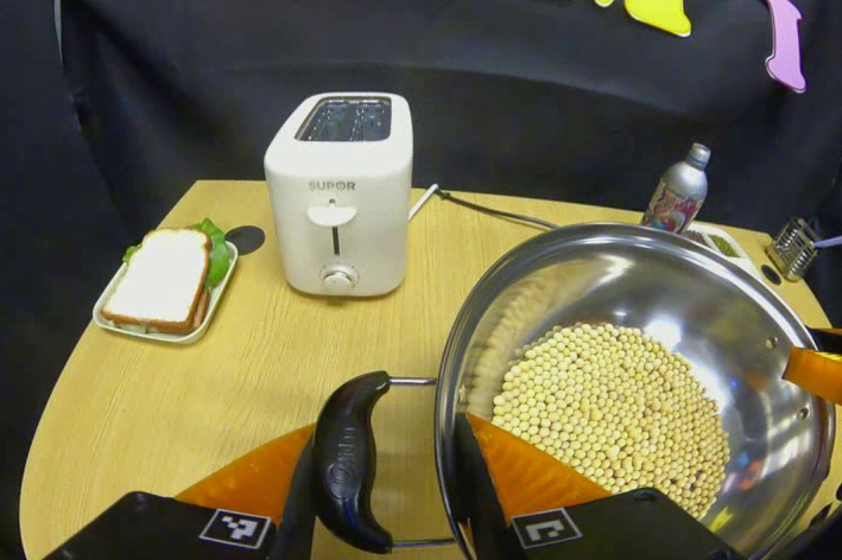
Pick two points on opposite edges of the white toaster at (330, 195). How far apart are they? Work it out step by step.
Real span ~ 11.0 cm
Endpoints: (268, 195), (411, 195)
Span in pixels = 411 - 268 = 143 px
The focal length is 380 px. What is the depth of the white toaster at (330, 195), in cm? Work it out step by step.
Distance from the camera = focal length * real span / span in pixels = 380 * 11.0 / 143 = 29.2 cm
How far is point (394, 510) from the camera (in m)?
0.209
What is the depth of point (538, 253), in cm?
19.7
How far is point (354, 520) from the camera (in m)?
0.089
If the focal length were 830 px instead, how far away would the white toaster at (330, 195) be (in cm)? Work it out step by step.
Distance from the camera = focal length * real span / span in pixels = 830 * 11.0 / 143 = 63.8 cm
